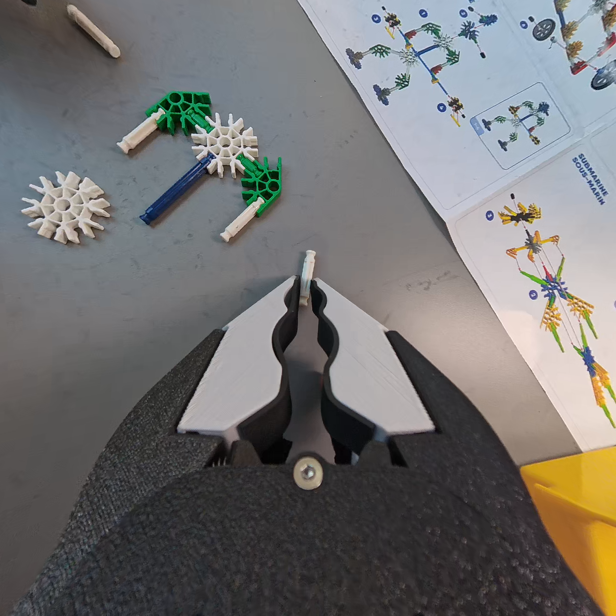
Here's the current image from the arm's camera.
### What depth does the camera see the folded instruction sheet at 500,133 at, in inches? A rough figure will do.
7 inches

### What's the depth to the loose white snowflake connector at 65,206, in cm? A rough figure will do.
14 centimetres

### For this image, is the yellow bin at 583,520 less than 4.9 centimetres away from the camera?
no

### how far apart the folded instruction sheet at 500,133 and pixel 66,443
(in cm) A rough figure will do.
33 centimetres

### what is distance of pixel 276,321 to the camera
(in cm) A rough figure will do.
10 centimetres

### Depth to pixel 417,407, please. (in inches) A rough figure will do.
3 inches

